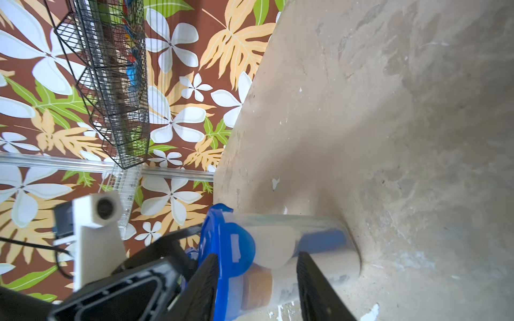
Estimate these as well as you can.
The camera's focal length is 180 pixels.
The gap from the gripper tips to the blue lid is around 4.7 centimeters.
